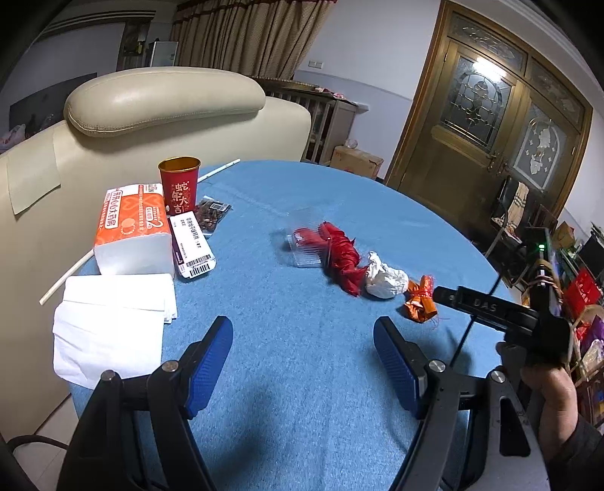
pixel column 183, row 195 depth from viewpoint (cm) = 32.7
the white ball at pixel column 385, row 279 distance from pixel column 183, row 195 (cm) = 32.3
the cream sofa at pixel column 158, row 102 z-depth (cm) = 29.2
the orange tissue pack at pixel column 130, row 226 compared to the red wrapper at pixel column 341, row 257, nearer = orange tissue pack
